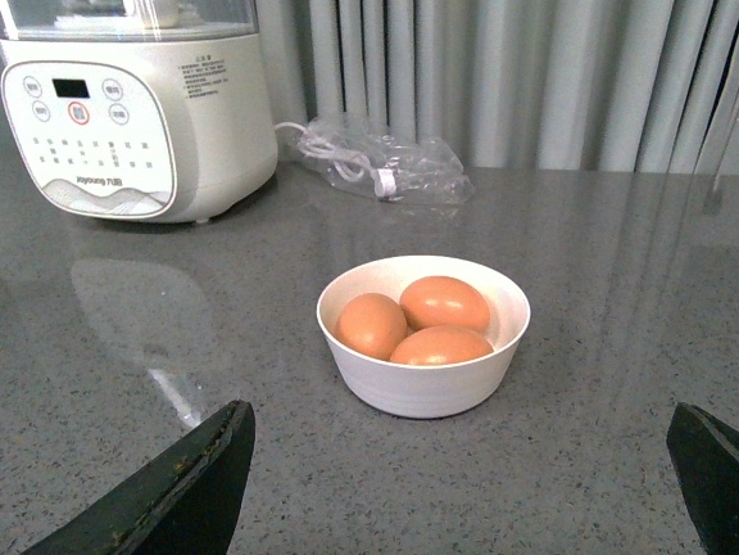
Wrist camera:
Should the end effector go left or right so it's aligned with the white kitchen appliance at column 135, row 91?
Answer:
Left.
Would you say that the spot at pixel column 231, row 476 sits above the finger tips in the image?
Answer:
No.
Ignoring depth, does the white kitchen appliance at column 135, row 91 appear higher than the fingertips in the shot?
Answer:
Yes.
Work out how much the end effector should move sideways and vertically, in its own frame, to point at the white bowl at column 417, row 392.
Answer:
Left 0.5 centimeters, down 9.4 centimeters.
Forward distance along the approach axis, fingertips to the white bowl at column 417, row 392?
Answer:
Around 12.0 centimeters.
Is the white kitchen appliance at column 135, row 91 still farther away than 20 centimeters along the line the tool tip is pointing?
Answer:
Yes.
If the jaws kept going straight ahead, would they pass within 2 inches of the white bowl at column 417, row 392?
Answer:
No.
